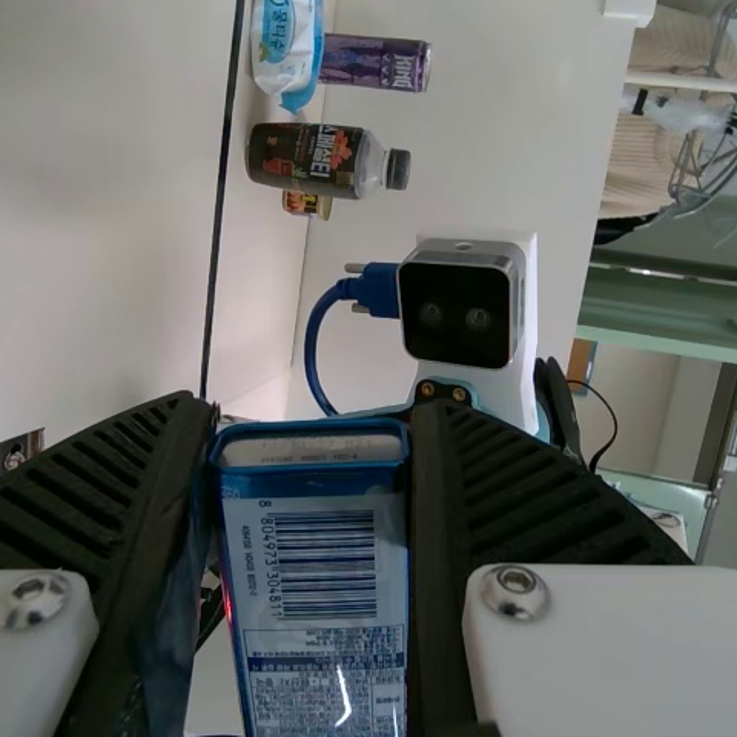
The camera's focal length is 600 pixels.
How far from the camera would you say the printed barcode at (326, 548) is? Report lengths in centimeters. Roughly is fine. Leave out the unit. 11
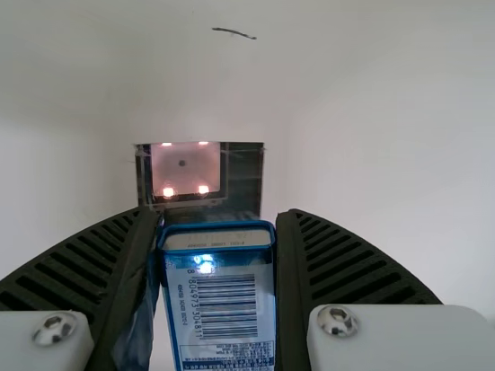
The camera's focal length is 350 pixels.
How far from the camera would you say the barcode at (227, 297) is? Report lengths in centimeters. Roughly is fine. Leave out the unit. 11
